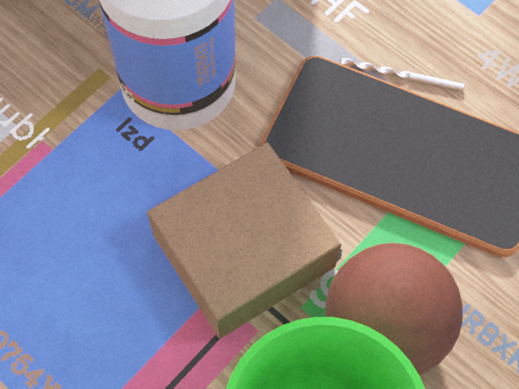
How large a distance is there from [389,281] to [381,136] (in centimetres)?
11.1

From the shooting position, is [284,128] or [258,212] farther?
[284,128]

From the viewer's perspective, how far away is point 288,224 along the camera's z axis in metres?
0.43

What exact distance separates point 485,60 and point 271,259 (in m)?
0.18

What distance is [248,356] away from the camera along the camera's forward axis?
345 millimetres

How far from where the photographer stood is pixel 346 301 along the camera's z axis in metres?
0.40

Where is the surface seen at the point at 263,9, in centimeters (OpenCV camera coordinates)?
(0.2, -10.5, 51.8)

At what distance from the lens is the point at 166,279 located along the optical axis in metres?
0.45

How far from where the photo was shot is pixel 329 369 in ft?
1.37

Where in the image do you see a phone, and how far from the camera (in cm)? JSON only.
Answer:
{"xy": [401, 153], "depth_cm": 47.4}

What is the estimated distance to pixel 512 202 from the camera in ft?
1.52

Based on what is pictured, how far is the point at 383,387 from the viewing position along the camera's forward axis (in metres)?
0.39

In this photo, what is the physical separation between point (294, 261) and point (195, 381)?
0.248 ft

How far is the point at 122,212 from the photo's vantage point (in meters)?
0.47

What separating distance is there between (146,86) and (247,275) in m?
0.11

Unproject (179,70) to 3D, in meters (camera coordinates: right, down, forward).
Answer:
(-0.038, -0.059, 0.432)

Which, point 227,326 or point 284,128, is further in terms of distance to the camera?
point 284,128

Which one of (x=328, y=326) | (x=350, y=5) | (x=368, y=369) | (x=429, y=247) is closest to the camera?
(x=328, y=326)
